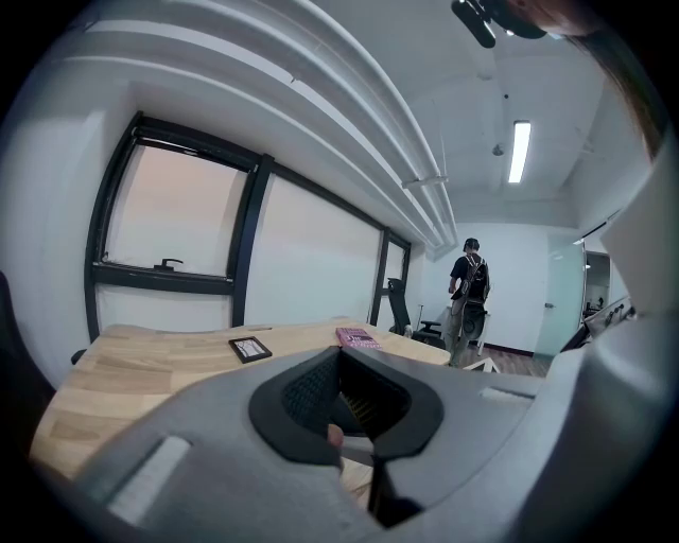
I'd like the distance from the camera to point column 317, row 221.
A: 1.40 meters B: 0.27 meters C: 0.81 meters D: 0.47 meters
A: 1.40 meters

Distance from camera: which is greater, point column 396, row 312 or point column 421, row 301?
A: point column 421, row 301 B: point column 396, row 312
A: point column 421, row 301

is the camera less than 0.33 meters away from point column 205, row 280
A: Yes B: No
B: No

